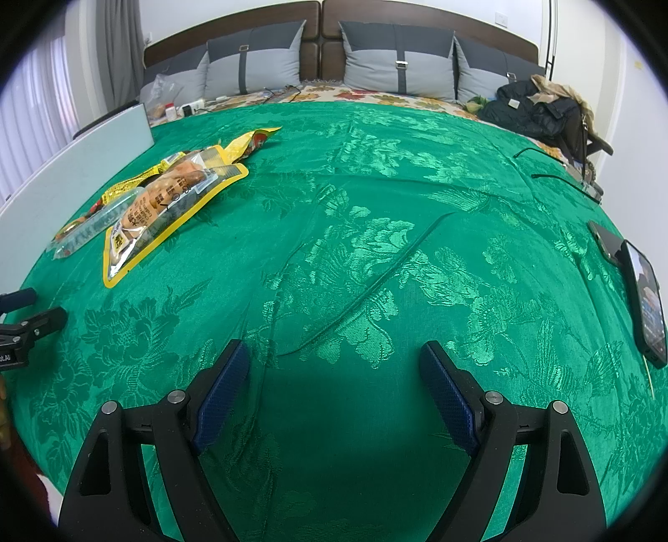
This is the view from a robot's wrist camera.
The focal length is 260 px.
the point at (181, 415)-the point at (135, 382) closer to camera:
the point at (181, 415)
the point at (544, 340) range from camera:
11.6 cm
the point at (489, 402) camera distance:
6.5 cm
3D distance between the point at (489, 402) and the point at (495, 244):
14.7 cm
